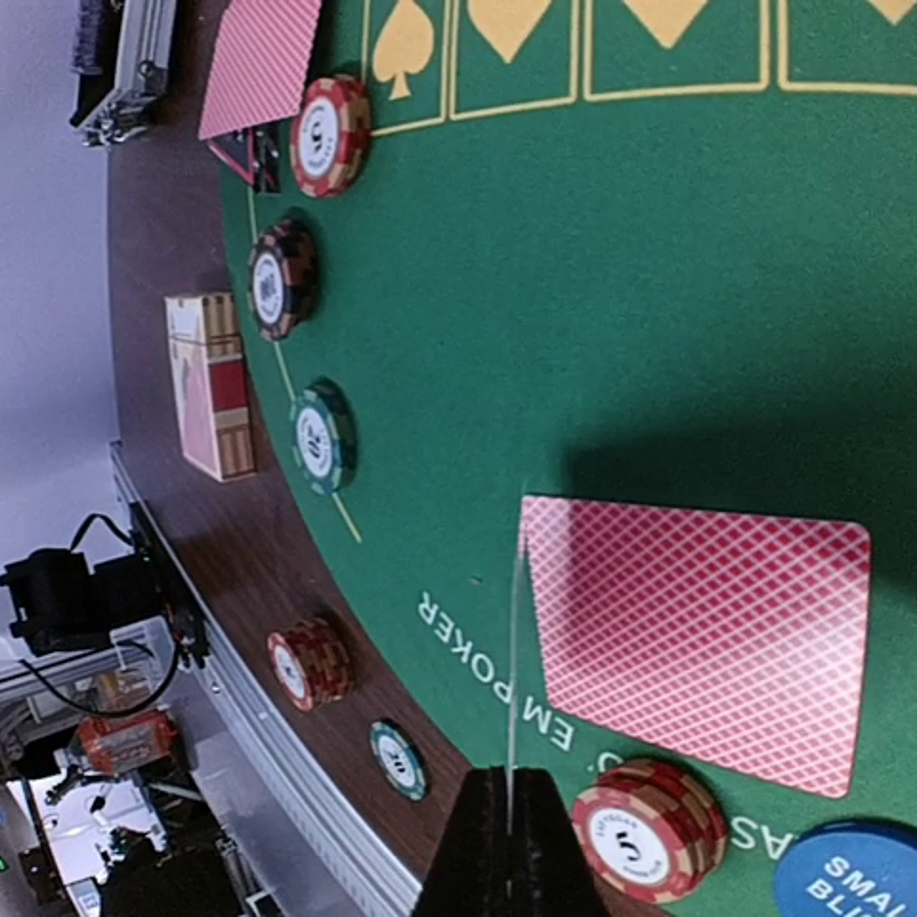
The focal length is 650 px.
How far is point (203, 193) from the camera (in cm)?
30.4
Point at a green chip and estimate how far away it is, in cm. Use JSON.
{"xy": [323, 430], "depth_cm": 22.7}
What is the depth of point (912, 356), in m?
0.09
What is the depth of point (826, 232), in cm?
9.7
